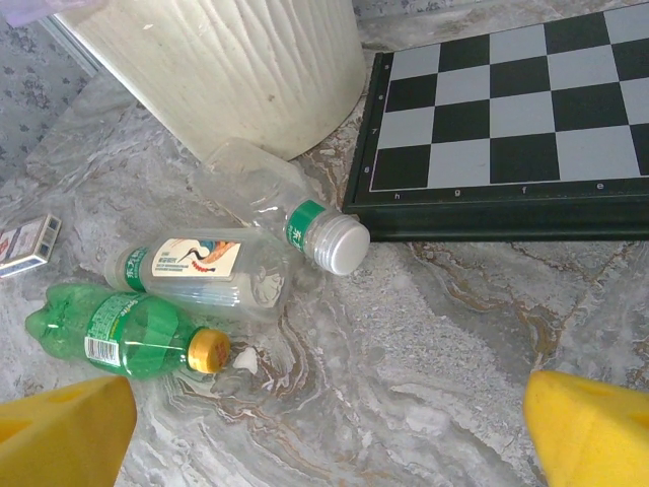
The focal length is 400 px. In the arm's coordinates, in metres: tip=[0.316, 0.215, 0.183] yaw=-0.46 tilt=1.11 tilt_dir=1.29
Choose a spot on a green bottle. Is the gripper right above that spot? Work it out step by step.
Green bottle: at (134, 335)
Spot straight below the gripper: (433, 470)
Error right in the image ≈ -0.181 m
Error up in the image ≈ 0.086 m
Image right, in the arm's axes = (cos(yaw), sin(yaw)) = (cos(-0.46), sin(-0.46)) = (0.896, -0.444)
Image up, in the arm's axes = (-sin(yaw), cos(yaw)) = (0.444, 0.896)
Move = error right × image right + error up × image up = -0.181 × (0.896, -0.444) + 0.086 × (0.444, 0.896) = (-0.124, 0.157) m
Goal = tip + move = (0.316, 0.215) + (-0.124, 0.157) = (0.192, 0.372) m
Length of the move = √((-0.124)² + 0.157²) = 0.200 m
Lined up (within 0.02 m)? 0.200 ≥ 0.02, so no
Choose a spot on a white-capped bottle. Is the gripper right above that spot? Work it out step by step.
White-capped bottle: at (262, 190)
Spot straight below the gripper: (433, 470)
Error right in the image ≈ -0.087 m
Error up in the image ≈ 0.184 m
Image right, in the arm's axes = (cos(yaw), sin(yaw)) = (cos(-0.46), sin(-0.46)) = (0.896, -0.444)
Image up, in the arm's axes = (-sin(yaw), cos(yaw)) = (0.444, 0.896)
Move = error right × image right + error up × image up = -0.087 × (0.896, -0.444) + 0.184 × (0.444, 0.896) = (0.004, 0.203) m
Goal = tip + move = (0.316, 0.215) + (0.004, 0.203) = (0.320, 0.418) m
Length of the move = √(0.004² + 0.203²) = 0.203 m
Lined up (within 0.02 m)? 0.203 ≥ 0.02, so no
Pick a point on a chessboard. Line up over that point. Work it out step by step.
Chessboard: at (508, 134)
Spot straight below the gripper: (433, 470)
Error right in the image ≈ 0.091 m
Error up in the image ≈ 0.189 m
Image right, in the arm's axes = (cos(yaw), sin(yaw)) = (cos(-0.46), sin(-0.46)) = (0.896, -0.444)
Image up, in the arm's axes = (-sin(yaw), cos(yaw)) = (0.444, 0.896)
Move = error right × image right + error up × image up = 0.091 × (0.896, -0.444) + 0.189 × (0.444, 0.896) = (0.165, 0.129) m
Goal = tip + move = (0.316, 0.215) + (0.165, 0.129) = (0.481, 0.344) m
Length of the move = √(0.165² + 0.129²) = 0.209 m
Lined up already (within 0.02 m)? 0.209 ≥ 0.02, so no
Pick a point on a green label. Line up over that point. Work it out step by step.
Green label: at (302, 217)
Spot straight below the gripper: (433, 470)
Error right in the image ≈ -0.057 m
Error up in the image ≈ 0.155 m
Image right, in the arm's axes = (cos(yaw), sin(yaw)) = (cos(-0.46), sin(-0.46)) = (0.896, -0.444)
Image up, in the arm's axes = (-sin(yaw), cos(yaw)) = (0.444, 0.896)
Move = error right × image right + error up × image up = -0.057 × (0.896, -0.444) + 0.155 × (0.444, 0.896) = (0.018, 0.164) m
Goal = tip + move = (0.316, 0.215) + (0.018, 0.164) = (0.334, 0.379) m
Length of the move = √(0.018² + 0.164²) = 0.165 m
Lined up already (within 0.02 m)? 0.165 ≥ 0.02, so no
